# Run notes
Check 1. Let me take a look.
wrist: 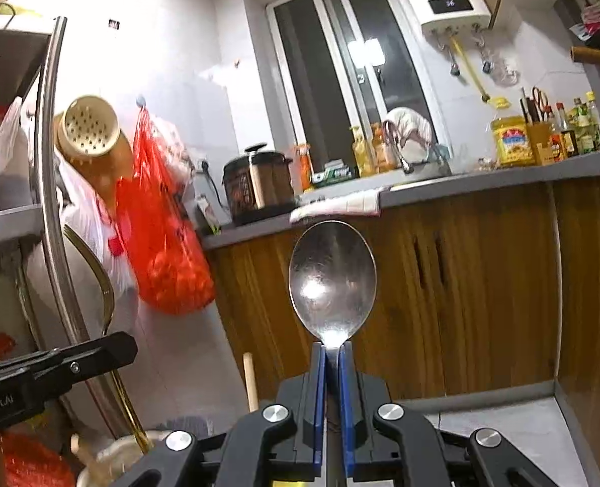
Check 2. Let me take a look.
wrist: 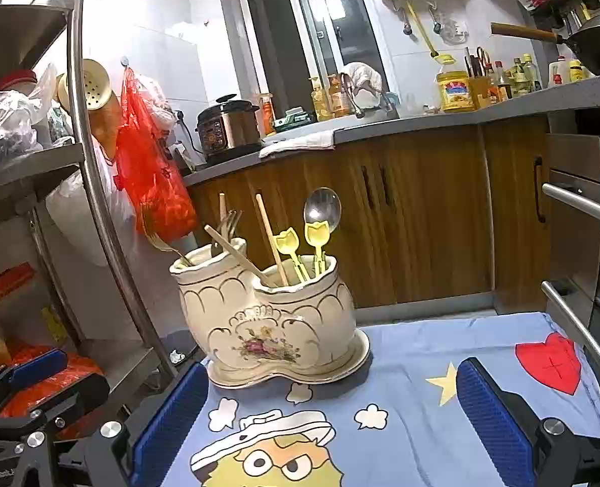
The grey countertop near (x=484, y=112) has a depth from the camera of 74.7cm.
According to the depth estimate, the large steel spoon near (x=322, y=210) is 31.4cm from the camera.
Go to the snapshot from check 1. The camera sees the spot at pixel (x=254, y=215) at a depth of 113.6cm.
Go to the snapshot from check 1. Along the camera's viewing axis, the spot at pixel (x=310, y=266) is 13.2cm out.
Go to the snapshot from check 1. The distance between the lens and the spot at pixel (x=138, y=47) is 95.2cm.
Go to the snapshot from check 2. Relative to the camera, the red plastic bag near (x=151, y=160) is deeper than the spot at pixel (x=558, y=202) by 47.5cm.
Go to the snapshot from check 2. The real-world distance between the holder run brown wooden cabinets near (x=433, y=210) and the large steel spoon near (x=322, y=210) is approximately 84.9cm.
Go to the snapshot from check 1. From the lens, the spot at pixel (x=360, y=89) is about 152.0cm away.
